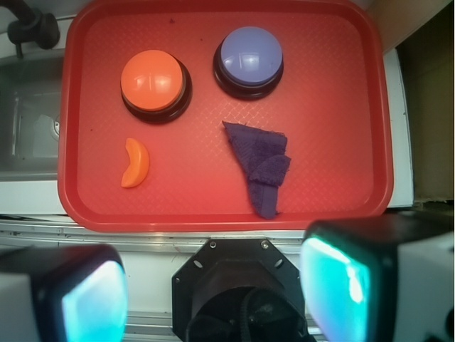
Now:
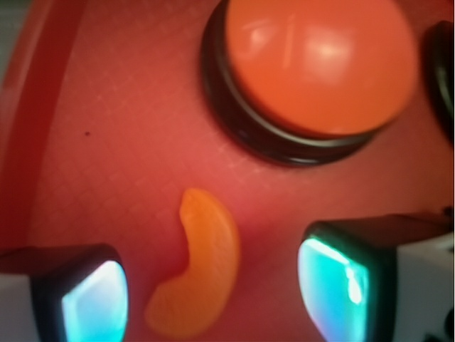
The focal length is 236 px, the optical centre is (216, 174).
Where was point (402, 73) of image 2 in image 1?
[176, 84]
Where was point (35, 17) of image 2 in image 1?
[64, 94]
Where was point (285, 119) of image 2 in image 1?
[143, 108]
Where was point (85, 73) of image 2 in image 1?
[86, 109]
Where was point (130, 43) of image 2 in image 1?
[99, 95]
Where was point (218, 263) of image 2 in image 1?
[138, 158]
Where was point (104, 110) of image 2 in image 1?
[95, 120]
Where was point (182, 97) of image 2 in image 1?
[120, 109]
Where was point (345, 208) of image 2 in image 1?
[186, 134]
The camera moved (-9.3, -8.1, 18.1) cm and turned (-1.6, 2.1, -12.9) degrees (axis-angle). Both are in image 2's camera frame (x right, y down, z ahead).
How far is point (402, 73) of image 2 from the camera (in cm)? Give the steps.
Match in image 1: (176, 84)
Lens distortion: too large to triangulate
Depth by eye: about 7.4 cm
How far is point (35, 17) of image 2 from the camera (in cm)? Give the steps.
Match in image 1: (64, 94)
Lens distortion: too large to triangulate
Depth by eye: about 8.9 cm
